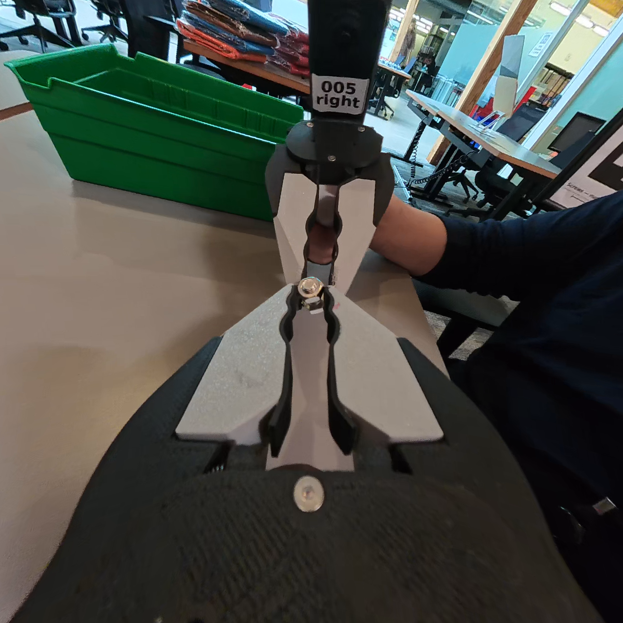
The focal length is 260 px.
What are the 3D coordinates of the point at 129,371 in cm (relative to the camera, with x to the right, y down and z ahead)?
(-13.2, 4.3, 19.0)

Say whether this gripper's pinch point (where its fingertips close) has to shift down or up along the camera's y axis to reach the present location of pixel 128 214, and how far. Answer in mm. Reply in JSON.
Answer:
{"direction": "up", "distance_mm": 96}

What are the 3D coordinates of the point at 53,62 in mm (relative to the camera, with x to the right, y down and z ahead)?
(-273, -263, 276)

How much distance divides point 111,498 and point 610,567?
366 mm

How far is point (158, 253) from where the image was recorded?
0.273 meters

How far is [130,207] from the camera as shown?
1.011 ft

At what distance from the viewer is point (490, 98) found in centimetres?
353.7

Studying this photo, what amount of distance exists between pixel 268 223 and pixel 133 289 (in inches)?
7.63

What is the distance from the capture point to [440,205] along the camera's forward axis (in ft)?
9.630

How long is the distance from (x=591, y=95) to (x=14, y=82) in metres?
5.451

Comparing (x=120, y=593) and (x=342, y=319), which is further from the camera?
(x=342, y=319)

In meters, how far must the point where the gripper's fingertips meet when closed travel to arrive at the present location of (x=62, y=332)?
0.192

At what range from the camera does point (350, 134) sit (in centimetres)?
20.2

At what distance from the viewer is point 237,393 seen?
0.243 feet

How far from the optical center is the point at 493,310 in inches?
20.20

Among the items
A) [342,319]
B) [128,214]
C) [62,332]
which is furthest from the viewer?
[128,214]

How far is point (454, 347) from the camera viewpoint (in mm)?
582

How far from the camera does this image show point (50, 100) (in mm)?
248

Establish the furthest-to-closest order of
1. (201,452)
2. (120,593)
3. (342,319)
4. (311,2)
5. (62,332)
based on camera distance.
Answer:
(62,332)
(311,2)
(342,319)
(201,452)
(120,593)

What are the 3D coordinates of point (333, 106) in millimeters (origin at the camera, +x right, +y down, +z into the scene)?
(16, -155, 198)

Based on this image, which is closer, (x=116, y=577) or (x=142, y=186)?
(x=116, y=577)

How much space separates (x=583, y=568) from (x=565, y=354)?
188 mm

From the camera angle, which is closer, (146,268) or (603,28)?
(146,268)

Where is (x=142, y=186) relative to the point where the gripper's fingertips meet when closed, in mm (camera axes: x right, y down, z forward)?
(-207, -139, 168)

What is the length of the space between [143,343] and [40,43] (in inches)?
170.31

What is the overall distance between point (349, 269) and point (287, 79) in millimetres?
1664

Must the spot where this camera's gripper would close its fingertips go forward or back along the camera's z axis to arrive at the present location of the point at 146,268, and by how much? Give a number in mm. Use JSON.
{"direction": "forward", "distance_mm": 103}
